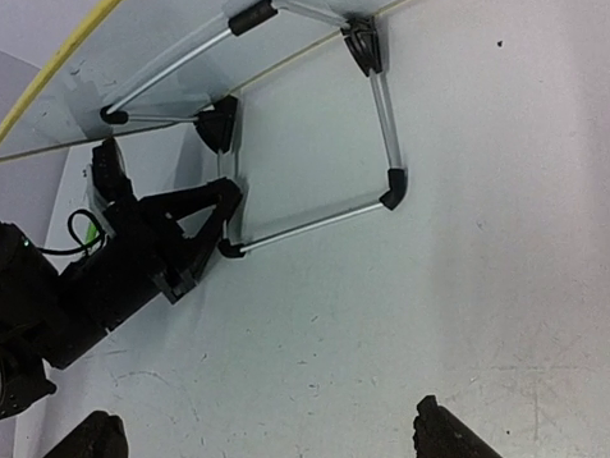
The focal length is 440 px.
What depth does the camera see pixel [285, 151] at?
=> around 35.2 centimetres
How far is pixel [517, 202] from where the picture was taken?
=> around 22.3 centimetres
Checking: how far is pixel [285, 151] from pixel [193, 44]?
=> around 13.8 centimetres
